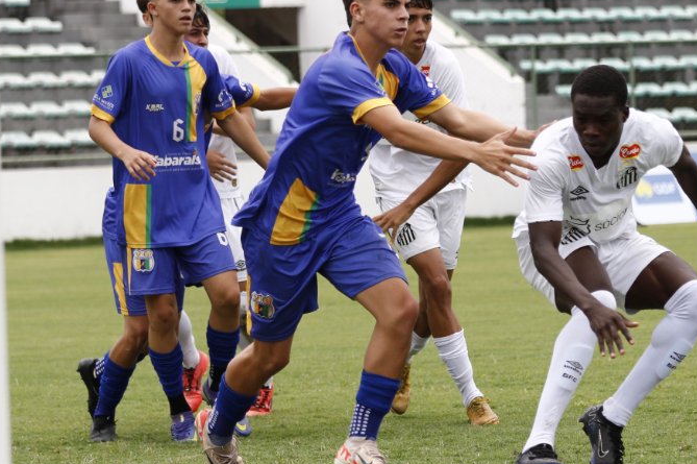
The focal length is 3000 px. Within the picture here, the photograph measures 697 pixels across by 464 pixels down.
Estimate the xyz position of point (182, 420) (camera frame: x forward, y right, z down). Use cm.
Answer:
(1297, -71, 81)

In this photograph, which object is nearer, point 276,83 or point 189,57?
point 189,57

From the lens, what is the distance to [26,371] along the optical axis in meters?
17.7

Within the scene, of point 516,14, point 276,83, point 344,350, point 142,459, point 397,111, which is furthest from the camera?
point 516,14

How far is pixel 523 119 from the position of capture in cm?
4246

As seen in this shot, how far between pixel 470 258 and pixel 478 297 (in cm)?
691

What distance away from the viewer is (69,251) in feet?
117

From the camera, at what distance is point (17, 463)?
11.9 m

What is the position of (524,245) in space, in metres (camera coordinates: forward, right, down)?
(11.32, 0.66, 0.05)

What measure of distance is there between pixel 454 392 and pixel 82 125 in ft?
83.8

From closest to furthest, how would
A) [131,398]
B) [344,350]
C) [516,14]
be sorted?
1. [131,398]
2. [344,350]
3. [516,14]

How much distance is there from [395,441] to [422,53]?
8.78ft

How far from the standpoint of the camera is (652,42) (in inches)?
1673

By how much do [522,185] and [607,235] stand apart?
25.7 meters

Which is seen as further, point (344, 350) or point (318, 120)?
point (344, 350)

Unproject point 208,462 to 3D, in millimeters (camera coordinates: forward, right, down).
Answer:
(10847, -504, 831)

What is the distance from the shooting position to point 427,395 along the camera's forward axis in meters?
15.3

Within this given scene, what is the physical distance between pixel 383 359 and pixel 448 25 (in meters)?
33.8

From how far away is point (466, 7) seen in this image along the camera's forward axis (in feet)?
160

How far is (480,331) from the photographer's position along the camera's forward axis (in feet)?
65.4

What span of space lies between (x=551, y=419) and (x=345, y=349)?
8.85 m

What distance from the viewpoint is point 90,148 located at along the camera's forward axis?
3951 cm

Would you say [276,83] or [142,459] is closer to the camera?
[142,459]
